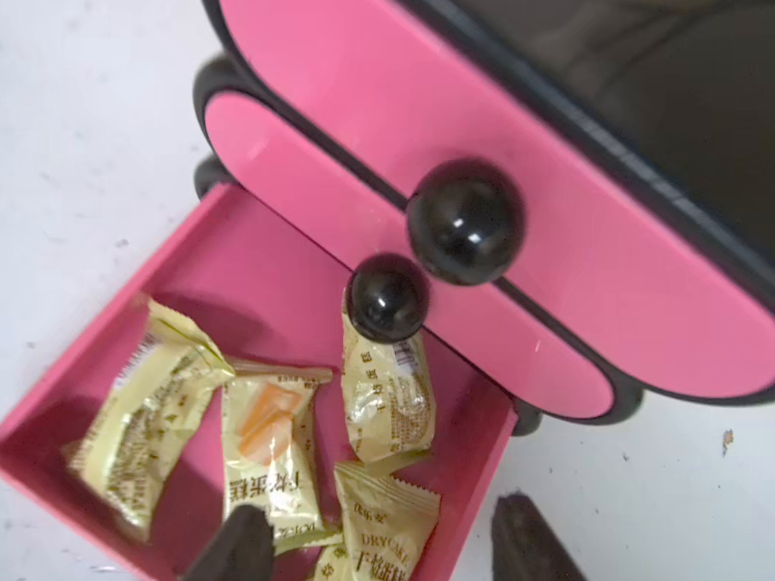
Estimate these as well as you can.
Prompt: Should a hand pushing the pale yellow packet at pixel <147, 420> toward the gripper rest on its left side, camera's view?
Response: Yes

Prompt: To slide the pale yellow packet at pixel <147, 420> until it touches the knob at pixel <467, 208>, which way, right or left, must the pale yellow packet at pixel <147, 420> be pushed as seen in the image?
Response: Right

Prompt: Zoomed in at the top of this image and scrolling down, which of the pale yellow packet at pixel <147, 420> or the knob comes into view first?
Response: The knob

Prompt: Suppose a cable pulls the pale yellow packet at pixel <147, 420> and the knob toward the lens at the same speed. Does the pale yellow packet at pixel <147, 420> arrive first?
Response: No

